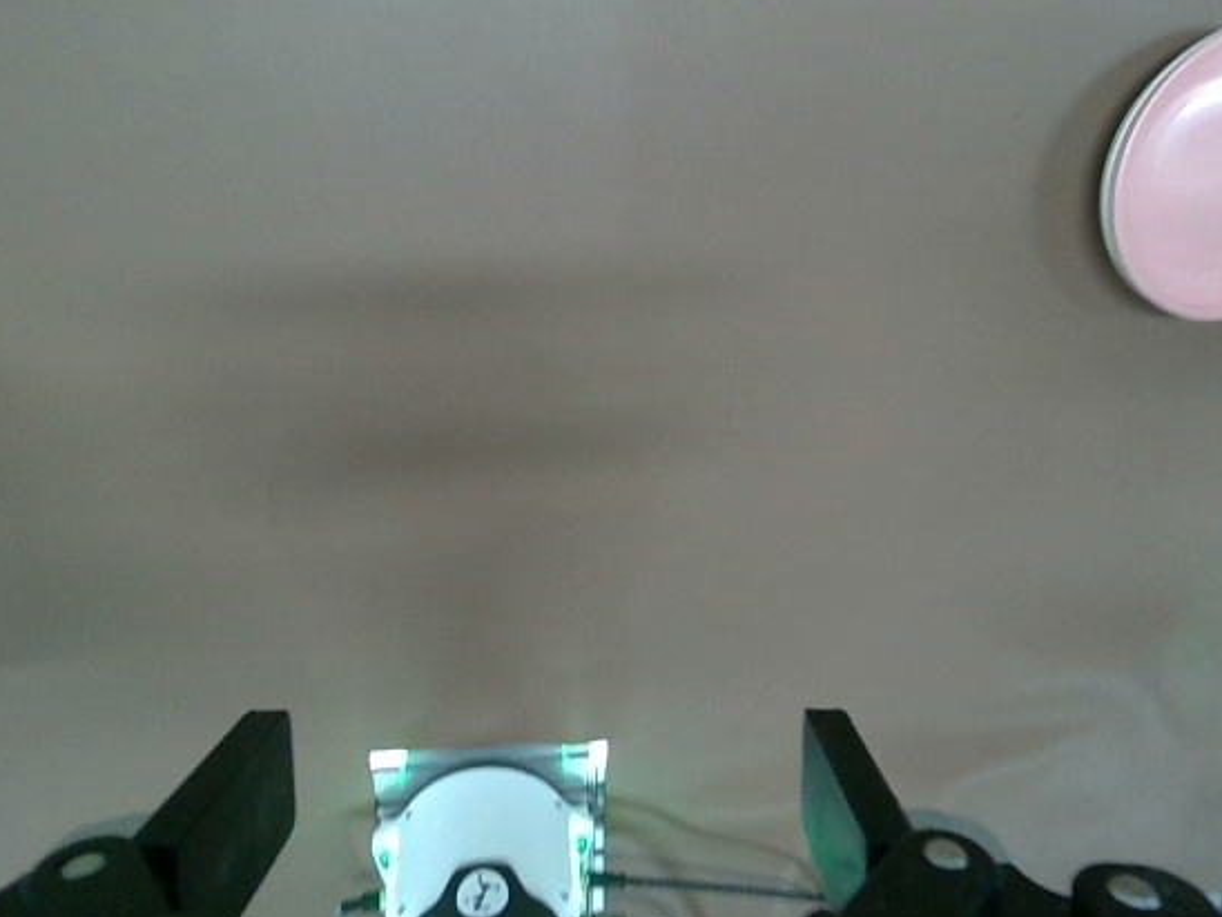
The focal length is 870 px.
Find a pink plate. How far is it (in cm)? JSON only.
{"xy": [1216, 170], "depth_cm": 60.0}
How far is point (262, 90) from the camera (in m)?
0.515
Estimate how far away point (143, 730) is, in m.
0.663
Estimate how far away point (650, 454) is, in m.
0.633
